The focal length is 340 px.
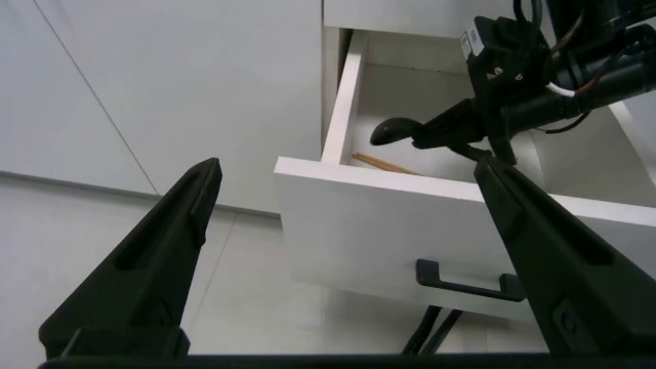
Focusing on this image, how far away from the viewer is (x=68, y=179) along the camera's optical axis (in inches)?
30.08

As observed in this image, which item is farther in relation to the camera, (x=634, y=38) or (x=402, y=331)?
(x=402, y=331)

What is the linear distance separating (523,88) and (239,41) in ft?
1.105

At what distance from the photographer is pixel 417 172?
1.580 feet

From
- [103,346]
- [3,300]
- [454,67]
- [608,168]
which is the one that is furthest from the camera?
[3,300]

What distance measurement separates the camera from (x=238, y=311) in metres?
0.690

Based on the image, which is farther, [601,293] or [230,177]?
[230,177]

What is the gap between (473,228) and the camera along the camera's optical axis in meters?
0.272

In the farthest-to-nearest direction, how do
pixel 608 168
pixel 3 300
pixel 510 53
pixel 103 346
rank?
pixel 3 300 > pixel 608 168 > pixel 510 53 > pixel 103 346

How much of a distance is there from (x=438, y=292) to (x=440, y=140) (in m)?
0.176

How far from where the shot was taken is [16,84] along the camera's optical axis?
0.561 meters

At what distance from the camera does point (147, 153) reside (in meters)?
0.637

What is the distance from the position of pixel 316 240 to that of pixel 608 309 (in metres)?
0.262

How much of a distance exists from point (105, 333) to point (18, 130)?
2.751 feet

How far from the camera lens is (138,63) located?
48.4 cm

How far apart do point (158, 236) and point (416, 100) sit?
0.551 metres

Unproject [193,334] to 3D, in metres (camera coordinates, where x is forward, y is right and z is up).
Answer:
(0.666, -0.273, -0.298)

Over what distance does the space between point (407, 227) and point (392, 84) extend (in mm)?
389

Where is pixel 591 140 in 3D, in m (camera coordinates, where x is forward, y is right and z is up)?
(0.394, 0.316, 0.055)

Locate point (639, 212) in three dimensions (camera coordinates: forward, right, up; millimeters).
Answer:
(246, 233, -19)

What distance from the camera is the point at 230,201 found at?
2.337ft

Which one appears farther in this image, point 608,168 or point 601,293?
point 608,168

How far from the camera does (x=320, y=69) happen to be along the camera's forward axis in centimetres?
44.2
